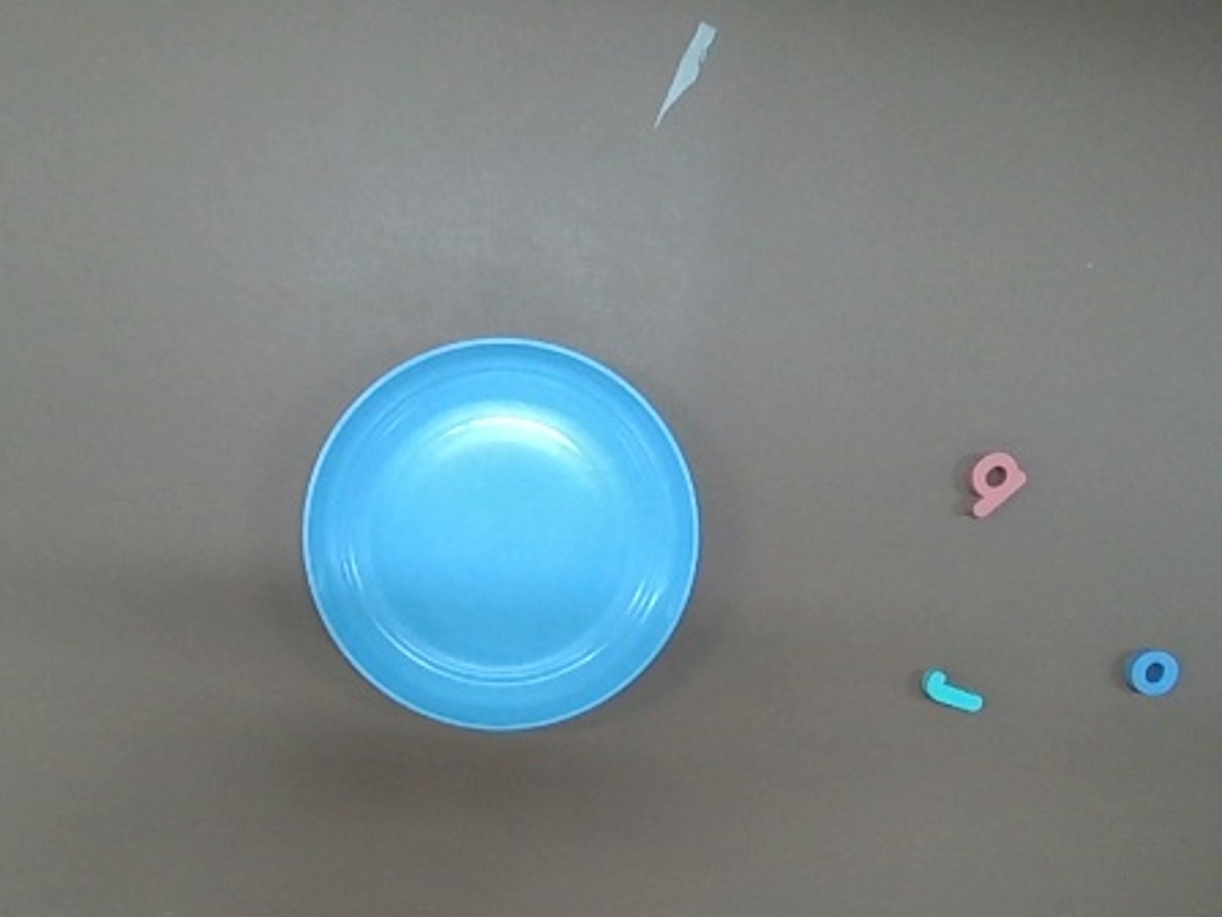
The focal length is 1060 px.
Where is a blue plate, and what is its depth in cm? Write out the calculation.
Position in the image: (497, 533)
Edges: (301, 534), (699, 534)
Size in the image = 699 − 301 = 398 px
Actual size ≈ 19.9 cm
Depth = focal length × actual size / size in the image = 1060 × 19.9 / 398 = 53.0 cm
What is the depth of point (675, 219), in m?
0.529
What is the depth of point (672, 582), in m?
0.535
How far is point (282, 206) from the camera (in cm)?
52.6
